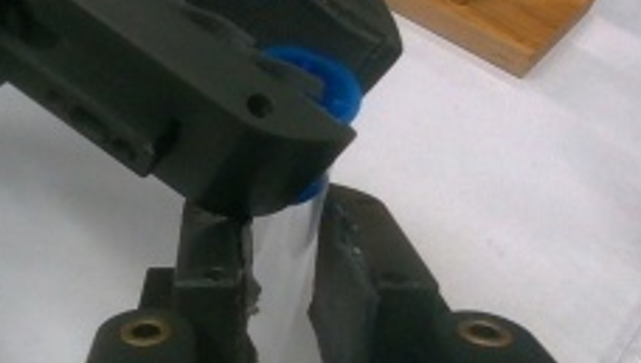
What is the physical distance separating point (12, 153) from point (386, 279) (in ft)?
0.746

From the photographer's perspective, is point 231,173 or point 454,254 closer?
point 231,173

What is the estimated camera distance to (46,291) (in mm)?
216

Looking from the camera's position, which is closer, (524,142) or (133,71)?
(133,71)

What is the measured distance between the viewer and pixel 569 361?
0.223 meters

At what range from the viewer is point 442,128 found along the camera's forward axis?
0.281 m

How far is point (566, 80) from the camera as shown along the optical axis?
305 mm

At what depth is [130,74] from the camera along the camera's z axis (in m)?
0.076

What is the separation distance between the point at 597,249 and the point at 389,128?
0.306 feet

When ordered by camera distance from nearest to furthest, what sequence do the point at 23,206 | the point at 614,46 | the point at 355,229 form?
the point at 355,229 → the point at 23,206 → the point at 614,46

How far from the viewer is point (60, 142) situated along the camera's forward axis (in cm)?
25.8

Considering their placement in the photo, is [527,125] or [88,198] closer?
[88,198]

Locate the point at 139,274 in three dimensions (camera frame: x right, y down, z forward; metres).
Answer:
(-0.069, 0.035, 0.225)

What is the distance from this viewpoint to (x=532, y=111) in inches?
11.49

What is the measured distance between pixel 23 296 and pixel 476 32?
0.231 meters

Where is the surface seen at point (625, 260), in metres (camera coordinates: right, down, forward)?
(0.112, 0.030, 0.249)

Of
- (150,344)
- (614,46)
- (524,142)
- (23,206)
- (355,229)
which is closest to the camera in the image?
(150,344)

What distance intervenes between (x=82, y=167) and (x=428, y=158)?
0.485ft

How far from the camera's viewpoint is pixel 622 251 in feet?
0.825

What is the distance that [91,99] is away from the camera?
8.3 centimetres

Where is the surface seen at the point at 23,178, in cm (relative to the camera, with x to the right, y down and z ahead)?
(-12.6, -0.1, 24.5)

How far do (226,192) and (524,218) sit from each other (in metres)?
0.193
